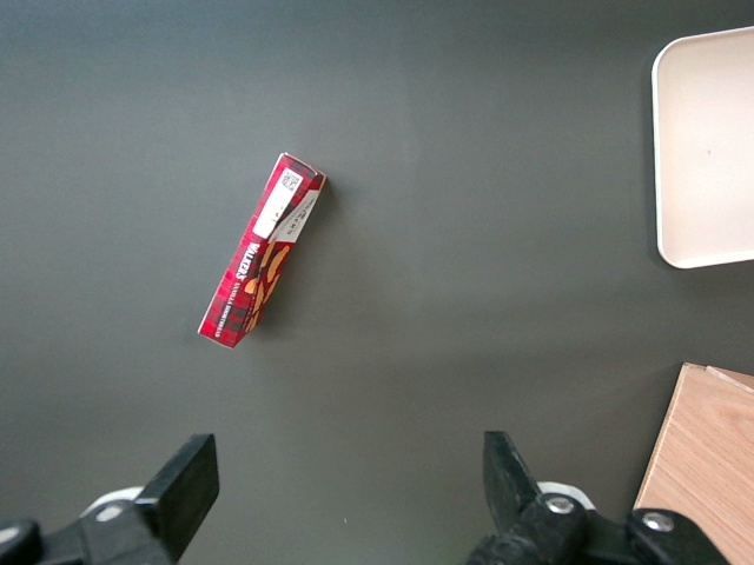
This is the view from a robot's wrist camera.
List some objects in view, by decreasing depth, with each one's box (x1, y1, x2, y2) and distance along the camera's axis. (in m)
- white plastic tray: [653, 27, 754, 268]; 0.529 m
- red cookie box: [198, 153, 326, 347]; 0.452 m

